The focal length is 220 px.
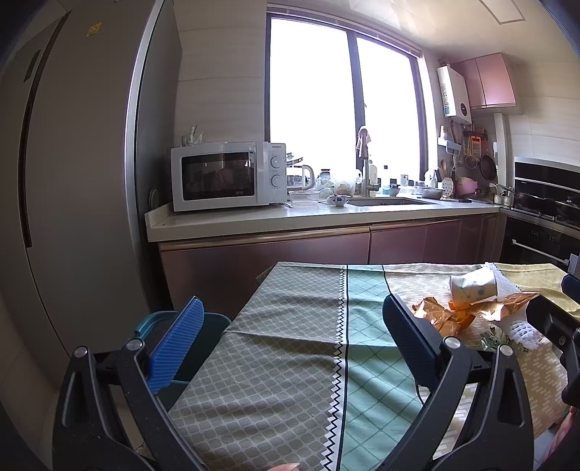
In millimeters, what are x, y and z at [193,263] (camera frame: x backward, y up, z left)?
(-619, -90, 298)

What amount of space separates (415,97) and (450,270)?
1.856 m

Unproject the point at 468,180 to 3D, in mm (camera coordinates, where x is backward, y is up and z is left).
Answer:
(-1485, 475, -1560)

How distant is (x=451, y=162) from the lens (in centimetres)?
154.5

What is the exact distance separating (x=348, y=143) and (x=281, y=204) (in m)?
0.831

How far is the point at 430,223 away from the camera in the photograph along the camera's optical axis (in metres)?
0.888

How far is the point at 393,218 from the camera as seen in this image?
805 mm

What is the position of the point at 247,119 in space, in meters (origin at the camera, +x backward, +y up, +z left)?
(-1.078, 0.615, 0.246)

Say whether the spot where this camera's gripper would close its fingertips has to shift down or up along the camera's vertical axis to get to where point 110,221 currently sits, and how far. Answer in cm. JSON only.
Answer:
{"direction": "up", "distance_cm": 6.6}

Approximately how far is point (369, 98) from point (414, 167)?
0.709m

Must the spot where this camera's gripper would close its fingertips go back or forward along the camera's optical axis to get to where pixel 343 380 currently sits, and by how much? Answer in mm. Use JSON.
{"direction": "forward", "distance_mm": 70}

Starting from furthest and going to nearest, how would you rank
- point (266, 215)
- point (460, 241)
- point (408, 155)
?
point (408, 155) → point (460, 241) → point (266, 215)

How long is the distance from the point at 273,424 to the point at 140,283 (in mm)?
531

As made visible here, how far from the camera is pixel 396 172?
4.707 ft

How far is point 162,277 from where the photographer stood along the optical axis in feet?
2.115

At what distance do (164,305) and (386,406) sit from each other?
721 millimetres

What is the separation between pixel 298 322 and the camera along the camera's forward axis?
312 mm

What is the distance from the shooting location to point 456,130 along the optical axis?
1526 mm

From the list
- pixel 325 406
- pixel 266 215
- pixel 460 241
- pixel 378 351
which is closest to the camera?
pixel 325 406

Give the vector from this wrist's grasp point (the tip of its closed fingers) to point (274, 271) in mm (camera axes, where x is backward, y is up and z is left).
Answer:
(-351, -47, 39)

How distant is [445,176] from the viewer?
153.4 centimetres

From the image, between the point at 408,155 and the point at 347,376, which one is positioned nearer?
the point at 347,376

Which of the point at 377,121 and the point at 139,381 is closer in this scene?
the point at 139,381

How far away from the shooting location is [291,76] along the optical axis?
119.7cm

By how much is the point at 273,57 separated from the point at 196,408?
164.6 centimetres

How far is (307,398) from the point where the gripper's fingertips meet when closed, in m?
0.141

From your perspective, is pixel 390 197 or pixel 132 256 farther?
pixel 390 197
